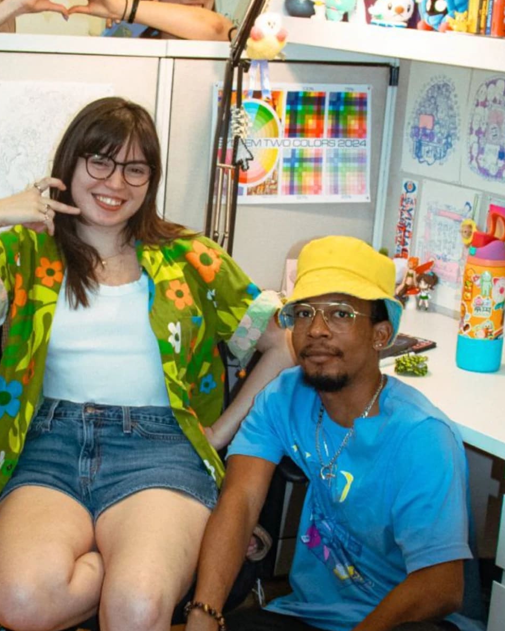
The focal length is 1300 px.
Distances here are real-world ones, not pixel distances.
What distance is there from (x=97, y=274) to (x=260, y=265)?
0.62 m

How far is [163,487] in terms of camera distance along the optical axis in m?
2.13

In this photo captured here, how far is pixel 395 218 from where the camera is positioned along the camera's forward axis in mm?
2952

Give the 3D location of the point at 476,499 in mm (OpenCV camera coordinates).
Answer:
(442, 364, 2605)

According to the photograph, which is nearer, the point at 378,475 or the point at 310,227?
the point at 378,475

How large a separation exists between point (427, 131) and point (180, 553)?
1.23 meters

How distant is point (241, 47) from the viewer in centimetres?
258

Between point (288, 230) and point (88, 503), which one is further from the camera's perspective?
point (288, 230)

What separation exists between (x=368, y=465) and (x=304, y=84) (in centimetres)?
103

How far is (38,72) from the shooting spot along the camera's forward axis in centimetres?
245

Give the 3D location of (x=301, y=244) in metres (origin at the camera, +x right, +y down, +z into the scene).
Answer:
(0.11, -0.15, 2.84)

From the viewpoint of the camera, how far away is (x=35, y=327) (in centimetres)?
219

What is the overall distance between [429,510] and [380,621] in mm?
183

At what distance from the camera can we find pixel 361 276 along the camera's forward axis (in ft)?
6.85

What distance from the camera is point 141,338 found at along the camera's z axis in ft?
7.36

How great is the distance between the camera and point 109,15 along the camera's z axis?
2.65 m

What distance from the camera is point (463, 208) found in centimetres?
277

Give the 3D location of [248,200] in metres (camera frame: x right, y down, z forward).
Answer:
(-0.01, -0.24, 2.75)

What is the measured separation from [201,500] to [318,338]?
342mm

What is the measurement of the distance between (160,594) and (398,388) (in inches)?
19.8

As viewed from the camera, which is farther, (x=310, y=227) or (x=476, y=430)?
(x=310, y=227)
